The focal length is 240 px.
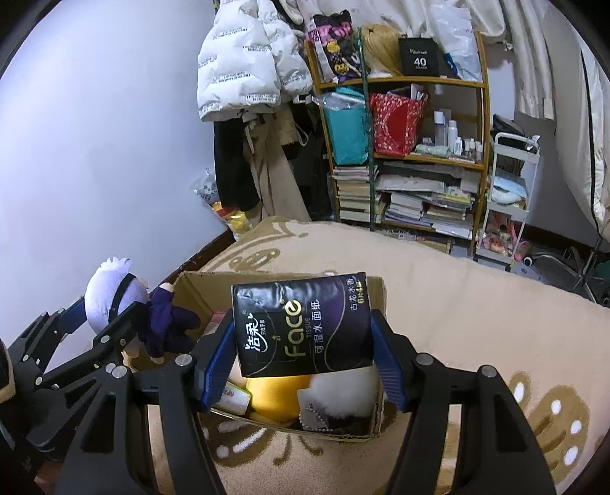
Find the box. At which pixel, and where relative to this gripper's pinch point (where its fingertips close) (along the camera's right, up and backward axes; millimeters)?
(198, 289), offset (-144, -14, -165)

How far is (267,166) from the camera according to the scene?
40.79 inches

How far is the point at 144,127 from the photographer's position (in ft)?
2.628

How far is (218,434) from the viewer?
20.8 centimetres

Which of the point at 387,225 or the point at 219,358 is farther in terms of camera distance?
the point at 387,225

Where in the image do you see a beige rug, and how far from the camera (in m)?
[477,305], 0.277 m

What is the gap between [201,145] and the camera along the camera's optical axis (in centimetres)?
106.7

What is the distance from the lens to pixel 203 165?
1.108 metres

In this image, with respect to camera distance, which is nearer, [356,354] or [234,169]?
[356,354]

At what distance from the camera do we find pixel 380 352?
89 mm

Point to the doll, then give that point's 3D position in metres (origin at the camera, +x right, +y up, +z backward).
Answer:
(111, 293), at (-0.142, -0.030, -0.128)

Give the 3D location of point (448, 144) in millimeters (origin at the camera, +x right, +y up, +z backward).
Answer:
(594, 447, -765)

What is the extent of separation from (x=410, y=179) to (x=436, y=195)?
135 mm

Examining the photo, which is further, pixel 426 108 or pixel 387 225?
pixel 387 225

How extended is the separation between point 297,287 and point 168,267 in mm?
1244

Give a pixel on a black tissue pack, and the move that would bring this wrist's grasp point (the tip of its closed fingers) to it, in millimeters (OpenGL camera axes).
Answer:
[305, 324], offset (-1, 5, 30)

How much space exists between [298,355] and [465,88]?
1199mm

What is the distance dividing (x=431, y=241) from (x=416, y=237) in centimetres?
7.6

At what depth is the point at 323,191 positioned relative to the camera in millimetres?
1172

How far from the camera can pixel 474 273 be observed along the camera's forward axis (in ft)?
1.062

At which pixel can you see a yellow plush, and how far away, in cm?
[278,396], 19.4 cm

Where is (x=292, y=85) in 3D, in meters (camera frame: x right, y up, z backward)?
(-0.043, 0.638, -0.733)
